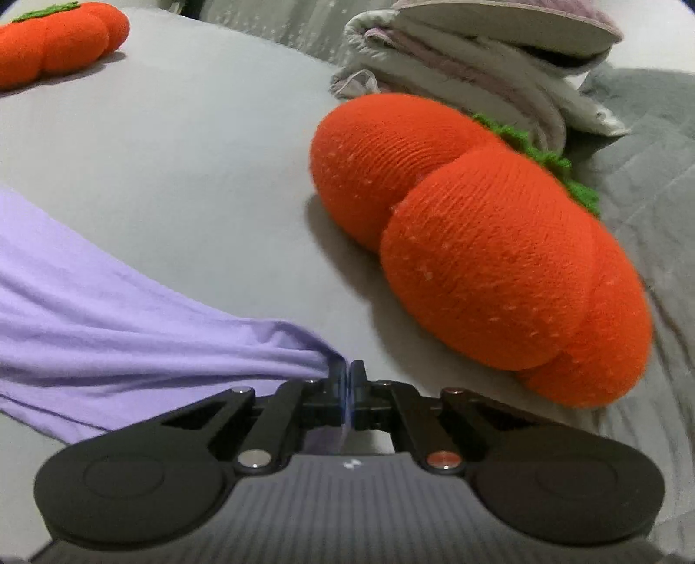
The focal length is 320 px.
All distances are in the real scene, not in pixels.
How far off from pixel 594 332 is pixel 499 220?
87mm

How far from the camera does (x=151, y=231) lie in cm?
16.7

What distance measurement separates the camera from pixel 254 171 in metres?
0.259

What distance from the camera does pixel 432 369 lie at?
188 millimetres

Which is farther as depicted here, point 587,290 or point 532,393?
point 532,393

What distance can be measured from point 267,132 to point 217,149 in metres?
0.086

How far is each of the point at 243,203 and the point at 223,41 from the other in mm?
836

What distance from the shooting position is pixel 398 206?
173 mm

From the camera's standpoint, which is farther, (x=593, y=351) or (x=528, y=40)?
(x=528, y=40)

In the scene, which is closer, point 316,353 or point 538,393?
point 316,353

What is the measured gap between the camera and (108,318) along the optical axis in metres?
0.118

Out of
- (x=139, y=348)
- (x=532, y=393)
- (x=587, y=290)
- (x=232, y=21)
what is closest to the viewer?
(x=139, y=348)

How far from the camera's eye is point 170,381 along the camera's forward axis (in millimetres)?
117

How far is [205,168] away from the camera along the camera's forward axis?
23.3 cm

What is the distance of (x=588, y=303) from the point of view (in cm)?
14.0

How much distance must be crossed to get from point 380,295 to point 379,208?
0.058 metres

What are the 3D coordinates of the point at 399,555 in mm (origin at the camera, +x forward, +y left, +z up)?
(33, -7, -37)

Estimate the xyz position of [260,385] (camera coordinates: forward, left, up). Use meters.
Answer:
(0.134, 0.039, -0.043)

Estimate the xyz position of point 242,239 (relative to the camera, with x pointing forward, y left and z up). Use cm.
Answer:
(19.6, 6.8, 3.1)

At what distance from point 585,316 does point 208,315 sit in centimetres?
19.5

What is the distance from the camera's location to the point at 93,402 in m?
0.093

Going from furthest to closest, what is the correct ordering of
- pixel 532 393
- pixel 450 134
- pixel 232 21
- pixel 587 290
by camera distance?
pixel 232 21 → pixel 532 393 → pixel 450 134 → pixel 587 290

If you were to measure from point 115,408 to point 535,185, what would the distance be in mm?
231
